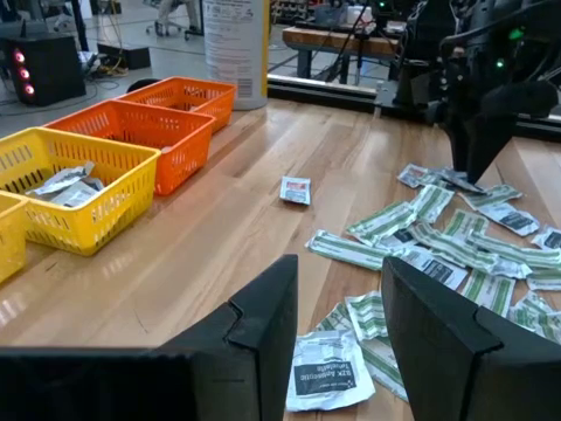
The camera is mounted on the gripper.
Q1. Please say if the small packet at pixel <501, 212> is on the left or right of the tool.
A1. right

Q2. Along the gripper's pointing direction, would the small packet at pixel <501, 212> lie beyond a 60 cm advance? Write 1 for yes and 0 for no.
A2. 0

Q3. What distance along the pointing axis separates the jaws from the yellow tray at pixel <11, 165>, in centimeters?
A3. 26.3

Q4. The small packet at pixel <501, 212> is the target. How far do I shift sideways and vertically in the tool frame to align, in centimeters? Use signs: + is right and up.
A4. 20.6, -8.8

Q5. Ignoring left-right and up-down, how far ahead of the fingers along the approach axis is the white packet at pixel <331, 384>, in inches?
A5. 3.3

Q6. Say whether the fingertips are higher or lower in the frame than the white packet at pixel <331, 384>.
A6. higher

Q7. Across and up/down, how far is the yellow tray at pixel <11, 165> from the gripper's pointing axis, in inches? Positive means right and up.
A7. -11.9, -1.0

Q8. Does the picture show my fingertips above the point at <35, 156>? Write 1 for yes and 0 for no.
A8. 0

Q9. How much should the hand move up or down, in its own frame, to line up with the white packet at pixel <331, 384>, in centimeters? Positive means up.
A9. -12.1

